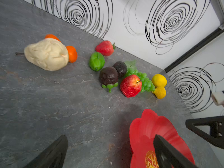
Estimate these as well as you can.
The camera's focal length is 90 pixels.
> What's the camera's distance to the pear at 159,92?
43.9 centimeters.
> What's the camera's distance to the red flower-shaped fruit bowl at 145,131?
27.9 centimeters.
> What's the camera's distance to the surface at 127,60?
51.5 centimeters.
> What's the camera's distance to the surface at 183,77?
72.5 centimeters.
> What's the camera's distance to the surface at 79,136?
19.6 centimeters.
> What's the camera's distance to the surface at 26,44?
24.2 centimeters.
